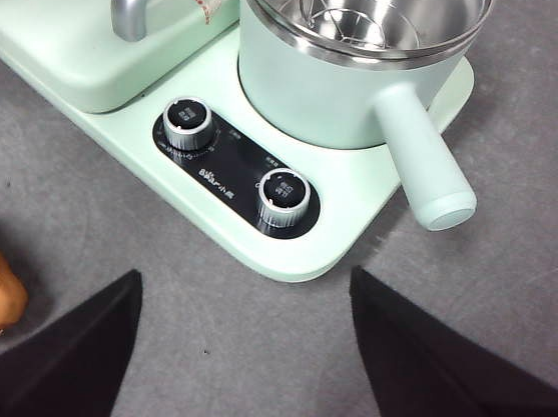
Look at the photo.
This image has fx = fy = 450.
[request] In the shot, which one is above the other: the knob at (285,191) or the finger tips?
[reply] the knob at (285,191)
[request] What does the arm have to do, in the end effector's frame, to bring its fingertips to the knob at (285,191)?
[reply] right by 2.4 centimeters, down by 4.0 centimeters, forward by 15.6 centimeters
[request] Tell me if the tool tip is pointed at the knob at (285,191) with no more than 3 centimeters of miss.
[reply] no
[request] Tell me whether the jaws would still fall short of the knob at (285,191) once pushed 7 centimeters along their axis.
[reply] yes
